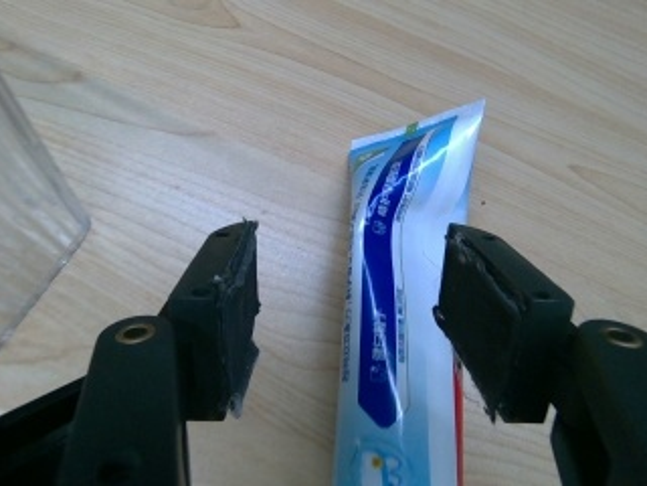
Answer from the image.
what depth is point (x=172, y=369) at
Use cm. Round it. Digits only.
6
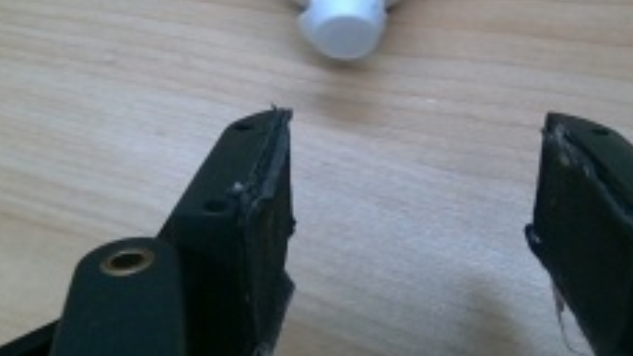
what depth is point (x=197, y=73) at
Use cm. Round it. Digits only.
16
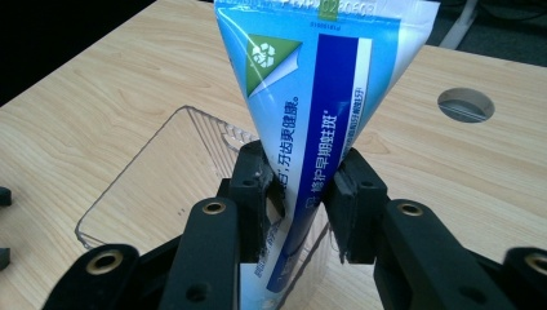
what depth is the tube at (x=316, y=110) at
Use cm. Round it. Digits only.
7
